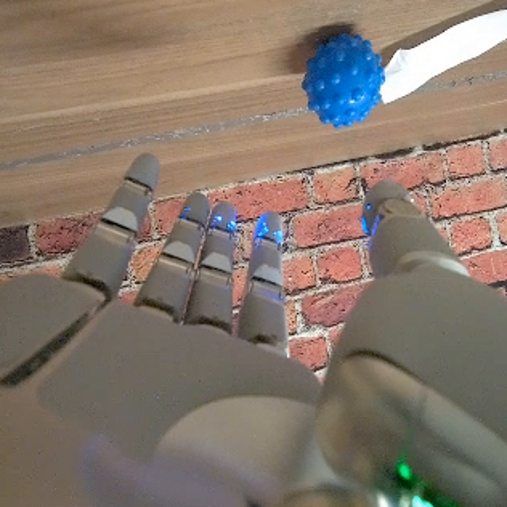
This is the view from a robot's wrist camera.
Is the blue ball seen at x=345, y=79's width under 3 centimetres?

No.

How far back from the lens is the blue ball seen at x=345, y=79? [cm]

25.0 centimetres.

